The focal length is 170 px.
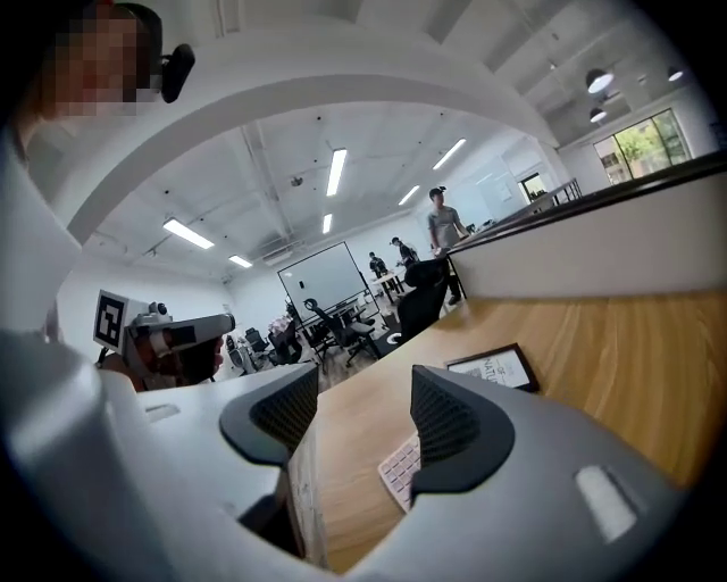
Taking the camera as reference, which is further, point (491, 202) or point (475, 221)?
point (475, 221)

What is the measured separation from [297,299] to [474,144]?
6.307 meters

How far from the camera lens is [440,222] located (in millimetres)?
2371

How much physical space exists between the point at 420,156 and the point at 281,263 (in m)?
5.871

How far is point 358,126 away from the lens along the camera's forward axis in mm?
2771

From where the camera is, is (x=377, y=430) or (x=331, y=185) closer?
(x=377, y=430)

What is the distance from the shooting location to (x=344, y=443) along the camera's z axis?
32.8 centimetres

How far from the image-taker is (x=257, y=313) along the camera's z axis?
17.048ft

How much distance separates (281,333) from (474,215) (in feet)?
20.735

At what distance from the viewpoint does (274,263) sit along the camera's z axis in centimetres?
543.4

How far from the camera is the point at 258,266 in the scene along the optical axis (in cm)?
532.2

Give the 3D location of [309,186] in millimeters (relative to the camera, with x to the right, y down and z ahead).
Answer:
(-1380, -2535, 3929)

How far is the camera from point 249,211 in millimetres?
3363

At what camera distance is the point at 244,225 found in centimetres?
370.0

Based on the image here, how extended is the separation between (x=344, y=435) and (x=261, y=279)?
237.87 inches

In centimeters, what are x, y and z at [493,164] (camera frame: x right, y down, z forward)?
(373.3, -349.7, 358.9)

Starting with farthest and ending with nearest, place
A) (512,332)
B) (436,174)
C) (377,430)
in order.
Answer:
(436,174) → (512,332) → (377,430)

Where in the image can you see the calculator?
(400, 468)
